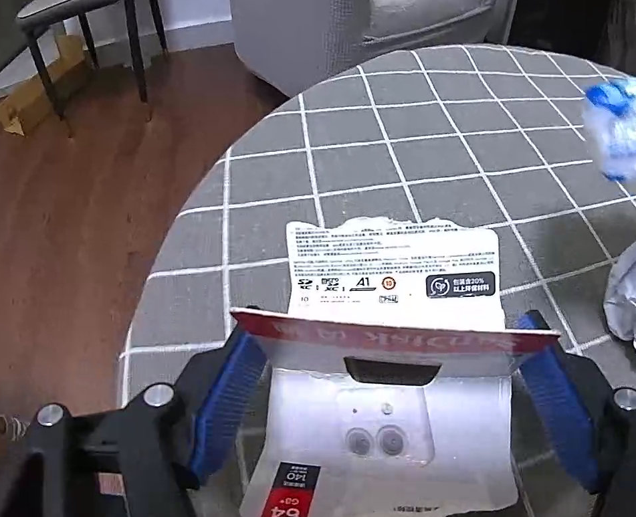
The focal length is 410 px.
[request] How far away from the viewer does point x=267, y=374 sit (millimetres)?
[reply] Approximately 130 mm.
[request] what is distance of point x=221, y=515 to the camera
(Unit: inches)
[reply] Approximately 4.2 in.
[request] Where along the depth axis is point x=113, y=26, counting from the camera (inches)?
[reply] Approximately 49.6 in.
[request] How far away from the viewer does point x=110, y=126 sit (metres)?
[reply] Approximately 1.119 m.
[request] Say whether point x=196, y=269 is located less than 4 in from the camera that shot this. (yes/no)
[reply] No.
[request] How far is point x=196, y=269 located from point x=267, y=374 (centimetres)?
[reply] Approximately 5.4 cm.
